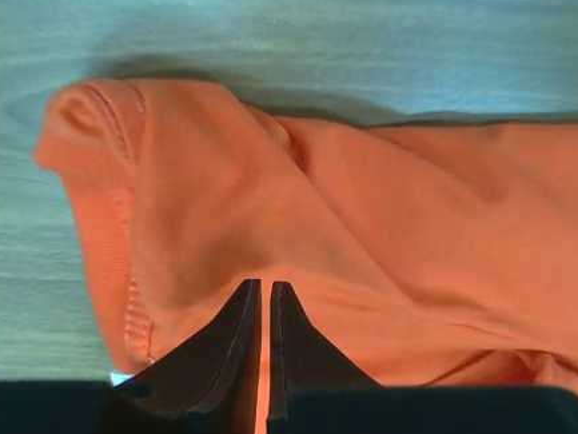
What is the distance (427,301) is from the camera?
7.00 inches

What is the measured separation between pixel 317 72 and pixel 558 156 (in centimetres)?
8.1

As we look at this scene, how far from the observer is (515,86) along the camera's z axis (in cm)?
15.6

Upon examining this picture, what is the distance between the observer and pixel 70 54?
15.2 cm

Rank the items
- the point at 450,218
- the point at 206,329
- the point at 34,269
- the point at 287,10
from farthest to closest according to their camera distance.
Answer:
the point at 34,269
the point at 450,218
the point at 287,10
the point at 206,329

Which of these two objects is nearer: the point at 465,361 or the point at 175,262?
the point at 175,262

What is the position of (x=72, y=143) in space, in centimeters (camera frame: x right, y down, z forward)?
(-6.1, -2.1, 14.6)

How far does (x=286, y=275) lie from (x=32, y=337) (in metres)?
0.116

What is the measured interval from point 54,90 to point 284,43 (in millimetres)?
71

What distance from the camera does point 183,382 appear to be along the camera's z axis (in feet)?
0.249

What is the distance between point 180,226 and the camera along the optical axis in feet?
0.508

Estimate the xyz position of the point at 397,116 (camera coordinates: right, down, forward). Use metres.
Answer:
(0.033, -0.031, 0.161)

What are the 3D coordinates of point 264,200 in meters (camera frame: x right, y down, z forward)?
(-0.007, -0.005, 0.158)

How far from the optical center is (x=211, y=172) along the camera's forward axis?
0.152m

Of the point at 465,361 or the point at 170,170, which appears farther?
the point at 465,361

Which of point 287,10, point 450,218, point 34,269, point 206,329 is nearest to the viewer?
point 206,329

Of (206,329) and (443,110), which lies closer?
(206,329)

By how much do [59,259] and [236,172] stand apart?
3.26 inches

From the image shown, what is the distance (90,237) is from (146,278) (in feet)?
0.096

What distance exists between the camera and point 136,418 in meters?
0.037

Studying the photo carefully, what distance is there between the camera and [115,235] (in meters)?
0.174

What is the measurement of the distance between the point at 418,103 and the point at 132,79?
86mm

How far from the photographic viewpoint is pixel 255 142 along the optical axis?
0.150 m
